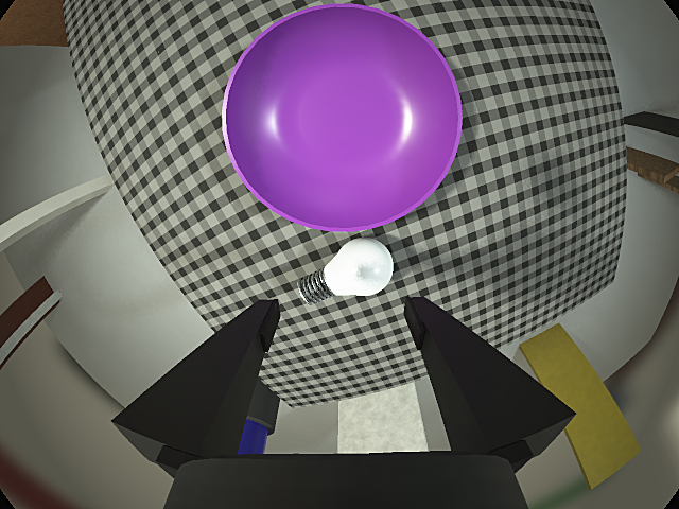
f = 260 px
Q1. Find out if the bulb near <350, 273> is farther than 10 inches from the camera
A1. nope

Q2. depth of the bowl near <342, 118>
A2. 6.7 inches

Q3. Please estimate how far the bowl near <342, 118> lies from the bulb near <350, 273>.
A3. 4.5 inches

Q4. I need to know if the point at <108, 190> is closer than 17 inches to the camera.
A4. nope

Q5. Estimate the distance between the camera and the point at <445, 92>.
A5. 5.4 inches

